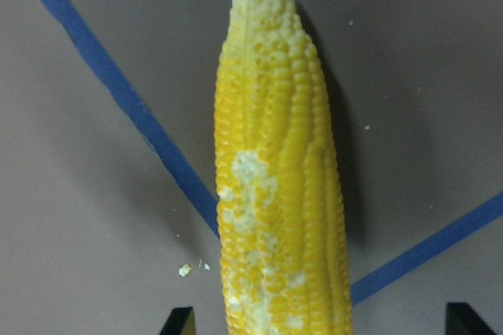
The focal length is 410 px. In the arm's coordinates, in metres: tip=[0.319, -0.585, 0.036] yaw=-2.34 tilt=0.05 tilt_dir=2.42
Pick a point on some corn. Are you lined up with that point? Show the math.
Corn: at (284, 262)
Where the gripper would land: (317, 313)
Gap right in the image ≈ -0.012 m
Gap up in the image ≈ 0.026 m
Image right, in the arm's axes = (cos(yaw), sin(yaw)) = (cos(-2.34), sin(-2.34)) = (-0.696, -0.718)
Image up, in the arm's axes = (-sin(yaw), cos(yaw)) = (0.718, -0.696)
Move = gap right · image right + gap up · image up = -0.012 · (-0.696, -0.718) + 0.026 · (0.718, -0.696) = (0.027, -0.009) m
Target = tip + move = (0.319, -0.585) + (0.027, -0.009) = (0.346, -0.594) m
Distance to move = √(0.027² + (-0.009)²) = 0.028 m
Lined up (within 0.02 m)? 0.028 ≥ 0.02, so no
